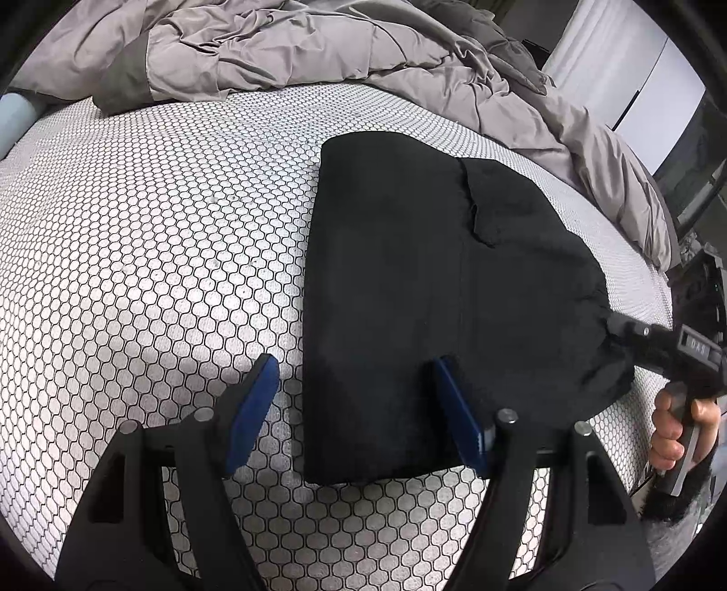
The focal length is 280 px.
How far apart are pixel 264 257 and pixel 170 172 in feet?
0.430

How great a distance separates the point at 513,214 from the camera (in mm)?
218

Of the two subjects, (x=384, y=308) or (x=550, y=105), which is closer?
(x=384, y=308)

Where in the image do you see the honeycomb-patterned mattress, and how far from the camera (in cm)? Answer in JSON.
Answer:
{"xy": [136, 227], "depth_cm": 14.6}

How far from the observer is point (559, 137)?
0.440 meters

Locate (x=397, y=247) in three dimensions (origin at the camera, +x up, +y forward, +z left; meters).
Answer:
(0.025, 0.156, -0.023)

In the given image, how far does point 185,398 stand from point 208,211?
0.126m

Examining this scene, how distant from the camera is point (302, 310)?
14.1 cm

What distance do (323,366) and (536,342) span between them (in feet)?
0.443

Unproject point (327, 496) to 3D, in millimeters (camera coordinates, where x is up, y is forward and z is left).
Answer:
(-96, 105, 13)

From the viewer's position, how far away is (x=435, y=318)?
0.458 ft

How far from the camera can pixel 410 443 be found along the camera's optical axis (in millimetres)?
104

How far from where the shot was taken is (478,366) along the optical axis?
13.8 cm

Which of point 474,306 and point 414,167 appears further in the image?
point 414,167

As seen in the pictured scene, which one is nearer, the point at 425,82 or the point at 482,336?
the point at 482,336

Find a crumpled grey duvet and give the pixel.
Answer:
[318, 50]

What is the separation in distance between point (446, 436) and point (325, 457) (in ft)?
0.172

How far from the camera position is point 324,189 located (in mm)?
179

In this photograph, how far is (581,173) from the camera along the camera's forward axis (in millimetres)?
442
